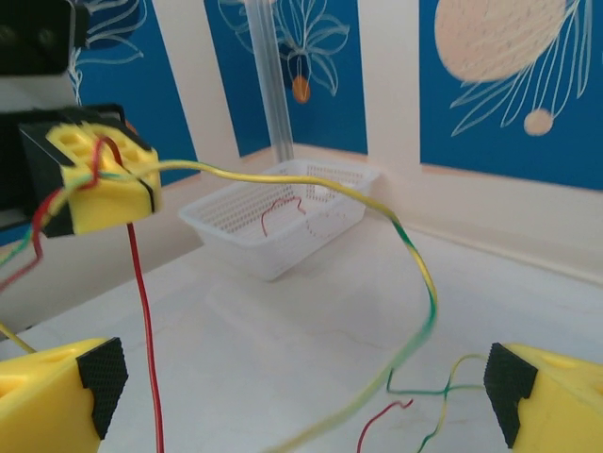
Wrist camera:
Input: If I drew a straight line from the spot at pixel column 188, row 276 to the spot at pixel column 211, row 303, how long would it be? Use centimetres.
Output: 11.3
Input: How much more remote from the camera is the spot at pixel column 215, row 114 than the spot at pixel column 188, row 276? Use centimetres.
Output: 13.0
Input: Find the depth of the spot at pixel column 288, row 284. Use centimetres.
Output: 62.8
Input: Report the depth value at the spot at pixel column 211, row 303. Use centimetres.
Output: 61.2
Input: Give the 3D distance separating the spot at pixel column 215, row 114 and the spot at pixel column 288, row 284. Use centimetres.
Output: 43.7
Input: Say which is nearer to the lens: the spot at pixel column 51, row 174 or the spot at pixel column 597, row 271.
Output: spot at pixel column 51, row 174
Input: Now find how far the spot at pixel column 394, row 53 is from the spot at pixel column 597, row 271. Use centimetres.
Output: 46.2
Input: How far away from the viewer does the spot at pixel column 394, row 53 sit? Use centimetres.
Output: 63.3
